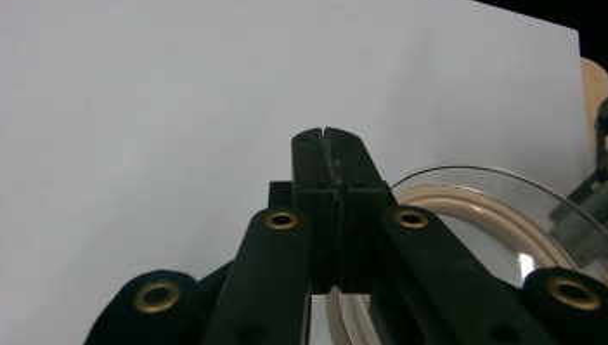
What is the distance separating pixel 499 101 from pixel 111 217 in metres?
0.308

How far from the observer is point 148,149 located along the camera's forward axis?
23.9 cm

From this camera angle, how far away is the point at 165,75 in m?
0.283

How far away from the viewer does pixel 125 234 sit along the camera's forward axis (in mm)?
204

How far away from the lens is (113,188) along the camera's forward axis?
21.9 cm

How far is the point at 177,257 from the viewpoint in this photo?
20.1 cm

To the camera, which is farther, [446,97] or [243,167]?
[446,97]

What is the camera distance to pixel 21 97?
250 millimetres

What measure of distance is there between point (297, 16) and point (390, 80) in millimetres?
114

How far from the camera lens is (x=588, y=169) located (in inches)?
11.26

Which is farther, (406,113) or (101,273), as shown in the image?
(406,113)

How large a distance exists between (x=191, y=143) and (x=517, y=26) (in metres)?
0.361

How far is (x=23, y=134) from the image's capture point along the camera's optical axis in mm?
232

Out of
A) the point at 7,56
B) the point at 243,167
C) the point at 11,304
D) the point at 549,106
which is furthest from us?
the point at 549,106

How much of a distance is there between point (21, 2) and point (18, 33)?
0.047 metres

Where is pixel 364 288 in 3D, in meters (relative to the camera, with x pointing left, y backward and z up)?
(-0.014, -0.088, -0.027)

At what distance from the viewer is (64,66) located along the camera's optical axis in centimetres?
27.4

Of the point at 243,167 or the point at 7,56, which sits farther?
the point at 7,56

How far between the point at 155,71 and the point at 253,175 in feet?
0.401

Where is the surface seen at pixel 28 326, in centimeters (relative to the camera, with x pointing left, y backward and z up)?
(12.7, -17.1, -7.1)

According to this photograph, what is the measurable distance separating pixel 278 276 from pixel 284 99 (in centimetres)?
23.5

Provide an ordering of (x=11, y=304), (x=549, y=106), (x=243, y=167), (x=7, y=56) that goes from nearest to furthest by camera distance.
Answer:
1. (x=11, y=304)
2. (x=243, y=167)
3. (x=7, y=56)
4. (x=549, y=106)

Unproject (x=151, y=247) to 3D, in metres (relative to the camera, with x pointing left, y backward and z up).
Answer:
(0.082, -0.202, -0.040)
